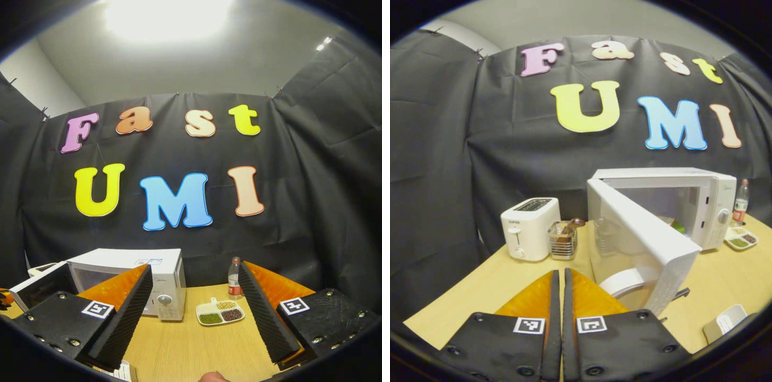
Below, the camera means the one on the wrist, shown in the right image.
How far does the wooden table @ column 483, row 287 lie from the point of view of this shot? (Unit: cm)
32.9
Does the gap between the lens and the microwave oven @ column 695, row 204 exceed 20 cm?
Yes.
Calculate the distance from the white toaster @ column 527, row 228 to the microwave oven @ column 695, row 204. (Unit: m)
0.492
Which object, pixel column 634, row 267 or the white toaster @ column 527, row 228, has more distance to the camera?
white toaster @ column 527, row 228
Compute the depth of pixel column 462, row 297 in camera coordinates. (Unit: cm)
26.7
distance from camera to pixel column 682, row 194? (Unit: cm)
50.2
